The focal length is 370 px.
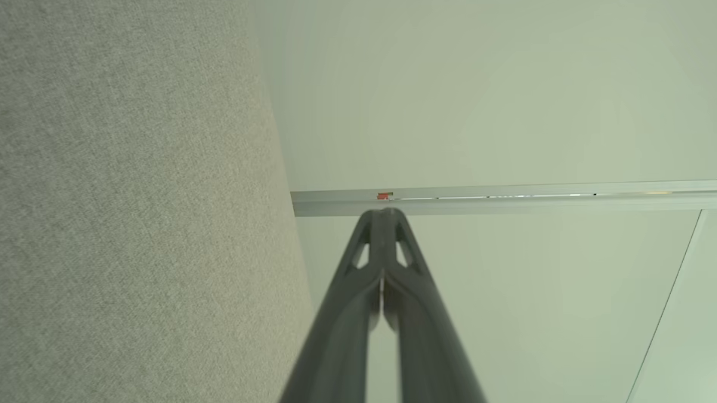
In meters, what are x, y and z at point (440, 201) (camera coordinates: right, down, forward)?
(0.193, -0.001, 0.855)

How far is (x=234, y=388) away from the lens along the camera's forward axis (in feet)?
1.06

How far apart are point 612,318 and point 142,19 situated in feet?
4.02

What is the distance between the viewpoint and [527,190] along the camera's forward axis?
82.0 cm

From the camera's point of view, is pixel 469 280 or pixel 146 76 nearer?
pixel 146 76

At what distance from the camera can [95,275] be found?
0.19 m

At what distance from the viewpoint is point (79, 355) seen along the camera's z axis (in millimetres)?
179

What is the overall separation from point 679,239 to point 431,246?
0.61 metres

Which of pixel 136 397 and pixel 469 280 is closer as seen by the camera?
pixel 136 397

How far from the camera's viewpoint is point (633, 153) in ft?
2.50

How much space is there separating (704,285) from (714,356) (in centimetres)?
27.1

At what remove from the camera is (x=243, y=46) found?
1.197 feet

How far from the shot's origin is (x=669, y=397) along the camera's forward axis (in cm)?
106.8

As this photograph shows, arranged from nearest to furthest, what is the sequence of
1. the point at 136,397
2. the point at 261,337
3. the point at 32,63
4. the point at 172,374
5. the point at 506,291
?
1. the point at 32,63
2. the point at 136,397
3. the point at 172,374
4. the point at 261,337
5. the point at 506,291

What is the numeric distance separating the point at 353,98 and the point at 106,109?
1.931ft

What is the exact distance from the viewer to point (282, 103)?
30.04 inches

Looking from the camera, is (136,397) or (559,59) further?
(559,59)

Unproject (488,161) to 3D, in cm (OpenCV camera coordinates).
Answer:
(28.4, -8.7, 79.5)

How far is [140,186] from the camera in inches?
8.53

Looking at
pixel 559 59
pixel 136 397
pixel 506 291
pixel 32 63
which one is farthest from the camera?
pixel 506 291

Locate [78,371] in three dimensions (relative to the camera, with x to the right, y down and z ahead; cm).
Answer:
(-13.7, 8.4, 17.8)

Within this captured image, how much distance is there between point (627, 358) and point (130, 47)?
137.3 cm

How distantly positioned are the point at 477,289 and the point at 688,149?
1.877ft
